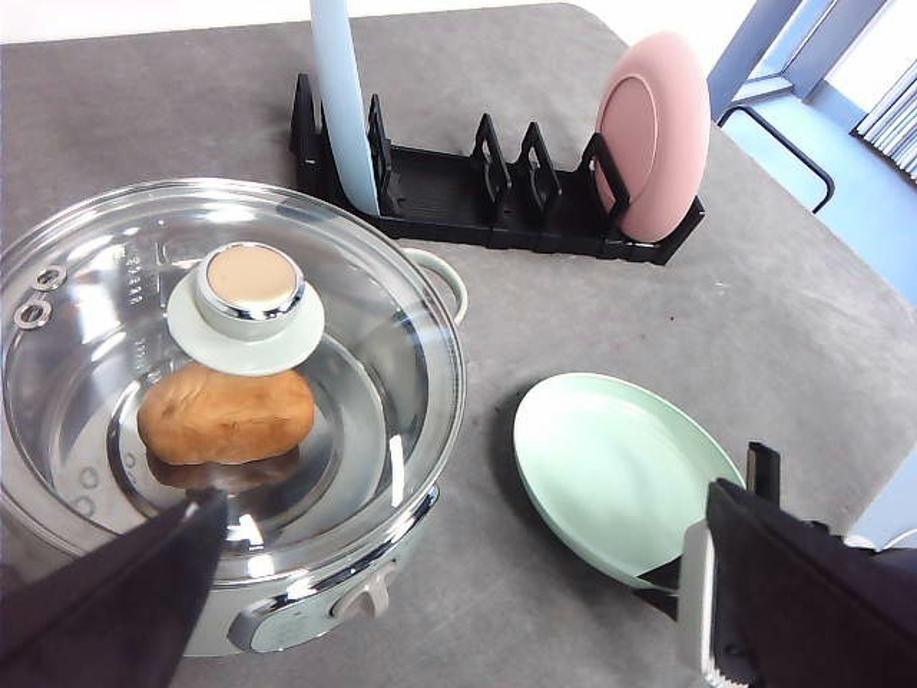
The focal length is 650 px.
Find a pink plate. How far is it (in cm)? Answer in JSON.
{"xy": [654, 111], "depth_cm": 59.1}
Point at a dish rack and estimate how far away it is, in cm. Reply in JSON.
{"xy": [479, 199], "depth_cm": 68.3}
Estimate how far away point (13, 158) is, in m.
0.53
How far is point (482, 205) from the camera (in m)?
0.68
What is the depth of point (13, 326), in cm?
31.0
